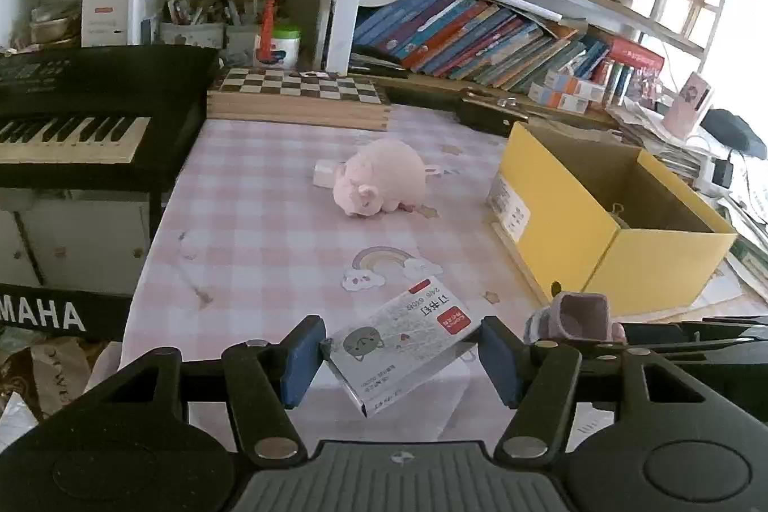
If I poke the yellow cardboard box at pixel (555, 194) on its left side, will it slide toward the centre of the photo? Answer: no
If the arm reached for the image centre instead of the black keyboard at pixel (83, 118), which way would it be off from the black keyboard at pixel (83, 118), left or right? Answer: right
